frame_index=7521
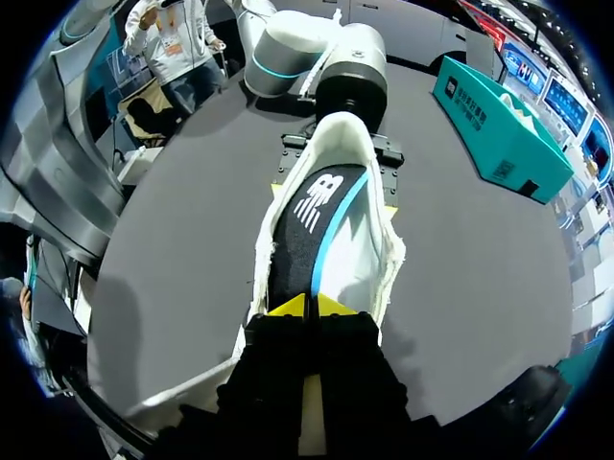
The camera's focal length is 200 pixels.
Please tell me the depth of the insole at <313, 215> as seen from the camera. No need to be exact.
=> approx. 0.13 meters
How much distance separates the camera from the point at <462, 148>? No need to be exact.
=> approx. 0.31 meters
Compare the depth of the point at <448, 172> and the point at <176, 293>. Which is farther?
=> the point at <448, 172>
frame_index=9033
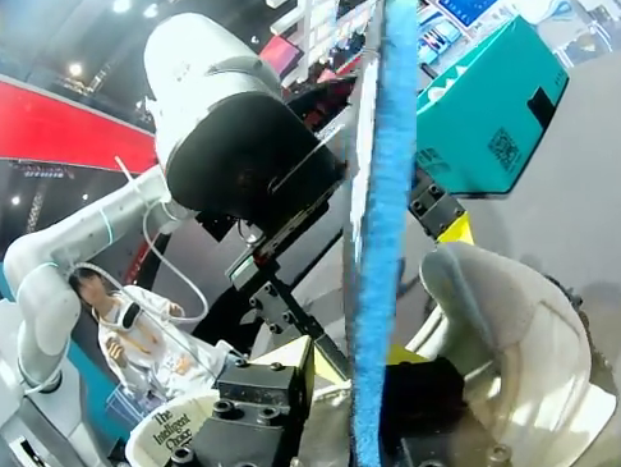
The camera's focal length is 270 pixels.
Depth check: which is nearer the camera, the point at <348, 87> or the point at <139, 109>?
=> the point at <348, 87>
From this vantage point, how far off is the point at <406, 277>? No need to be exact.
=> approx. 0.35 meters
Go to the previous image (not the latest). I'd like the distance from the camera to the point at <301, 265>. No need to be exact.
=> approx. 0.12 meters
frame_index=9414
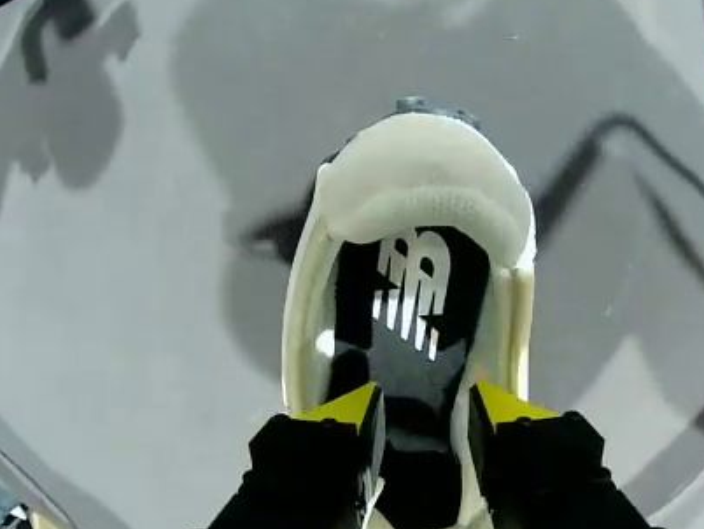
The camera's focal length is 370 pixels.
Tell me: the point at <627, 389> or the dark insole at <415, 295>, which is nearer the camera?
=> the dark insole at <415, 295>
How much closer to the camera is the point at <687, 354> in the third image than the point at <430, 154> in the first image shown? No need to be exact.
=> 0.10 meters
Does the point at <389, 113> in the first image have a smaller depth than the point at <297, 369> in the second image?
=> no
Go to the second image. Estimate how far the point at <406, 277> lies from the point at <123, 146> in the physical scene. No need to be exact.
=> approx. 6.27 meters
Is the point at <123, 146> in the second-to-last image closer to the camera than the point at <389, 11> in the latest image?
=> no
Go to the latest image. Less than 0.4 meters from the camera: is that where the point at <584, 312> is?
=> yes
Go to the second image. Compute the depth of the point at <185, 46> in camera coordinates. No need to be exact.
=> approx. 0.17 meters
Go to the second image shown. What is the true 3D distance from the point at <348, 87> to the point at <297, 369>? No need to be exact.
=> approx. 2.79 meters
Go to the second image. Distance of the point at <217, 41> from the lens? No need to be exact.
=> approx. 0.17 meters
